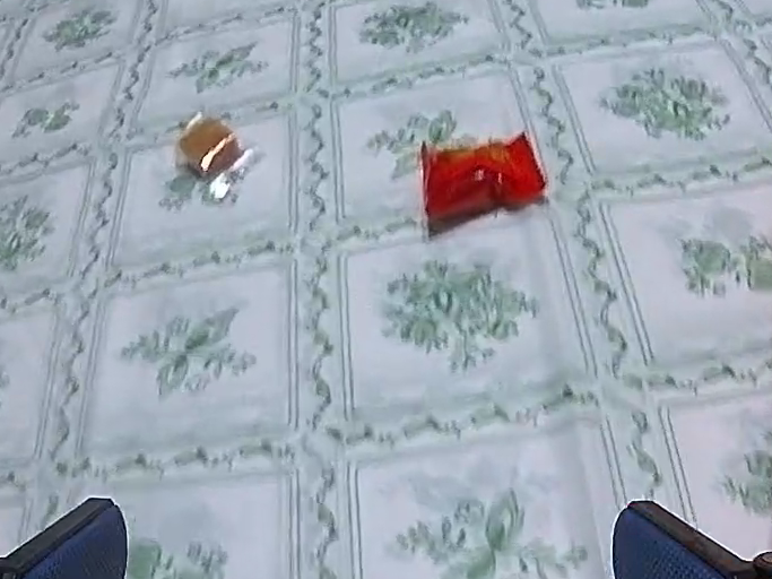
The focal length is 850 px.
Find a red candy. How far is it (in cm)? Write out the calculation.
Pixel: (486, 176)
Edge pixels: (423, 188), (543, 174)
Size in pixels = sqrt((543 - 423)^2 + (188 - 174)^2) = 121 px
Actual size: about 4.6 cm
Distance from the camera = focal length * actual size / size in pixels = 850 * 4.6 / 121 = 32.3 cm
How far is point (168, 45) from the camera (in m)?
0.44
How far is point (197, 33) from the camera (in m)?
0.44
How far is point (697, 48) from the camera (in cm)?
35.2
